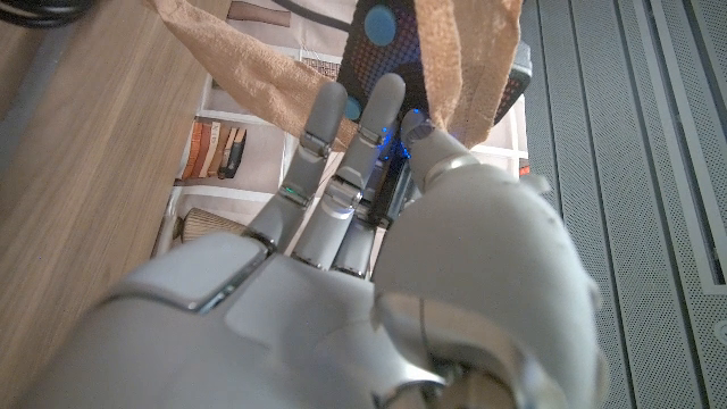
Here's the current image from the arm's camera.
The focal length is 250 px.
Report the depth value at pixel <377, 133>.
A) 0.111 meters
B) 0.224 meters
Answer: A
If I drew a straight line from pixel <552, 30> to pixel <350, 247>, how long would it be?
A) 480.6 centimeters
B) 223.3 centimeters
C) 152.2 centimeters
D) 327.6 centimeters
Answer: B
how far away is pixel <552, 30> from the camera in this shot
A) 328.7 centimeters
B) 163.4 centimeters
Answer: B
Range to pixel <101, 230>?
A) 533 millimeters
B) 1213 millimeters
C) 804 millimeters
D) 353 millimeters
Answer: D
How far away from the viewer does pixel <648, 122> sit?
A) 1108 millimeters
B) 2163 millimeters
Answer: A
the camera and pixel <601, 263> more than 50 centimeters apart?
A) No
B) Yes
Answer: B
